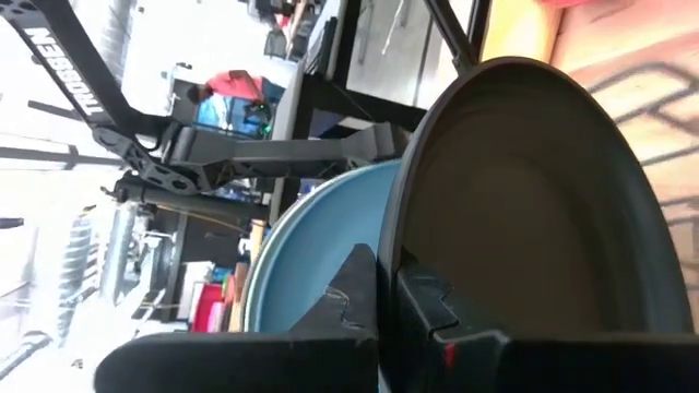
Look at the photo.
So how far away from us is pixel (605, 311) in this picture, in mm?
Around 170mm
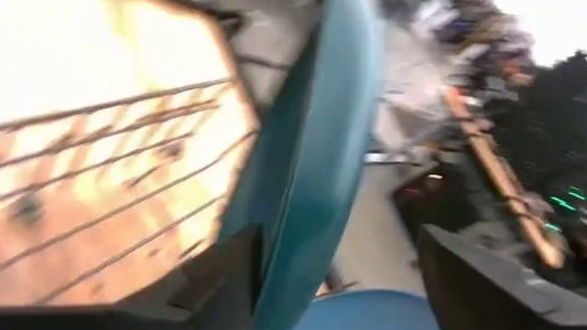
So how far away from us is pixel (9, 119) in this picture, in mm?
Around 370mm
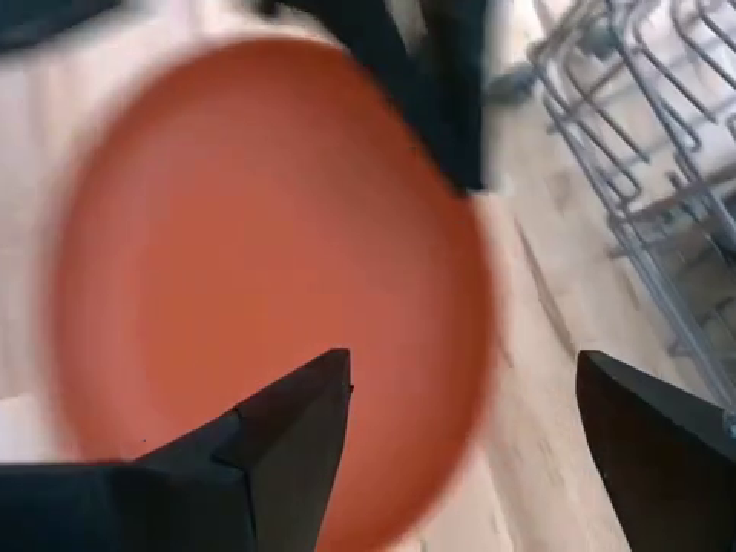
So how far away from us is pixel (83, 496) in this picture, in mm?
Around 37mm
